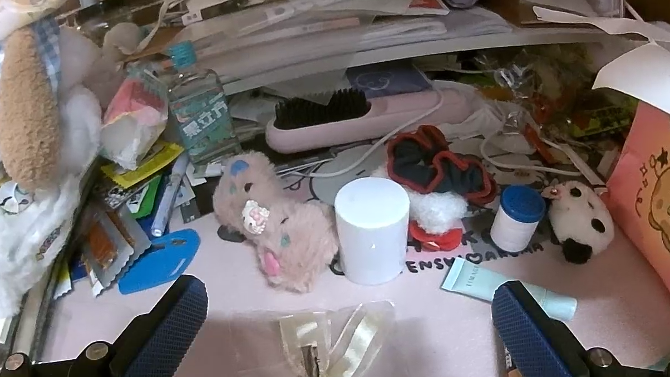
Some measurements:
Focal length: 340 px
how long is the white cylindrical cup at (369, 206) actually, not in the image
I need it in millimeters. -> 63 millimeters
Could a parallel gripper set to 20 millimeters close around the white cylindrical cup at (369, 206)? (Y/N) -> N
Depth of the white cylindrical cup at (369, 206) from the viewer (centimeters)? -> 18 centimeters
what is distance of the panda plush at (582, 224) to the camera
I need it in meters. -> 0.18 meters
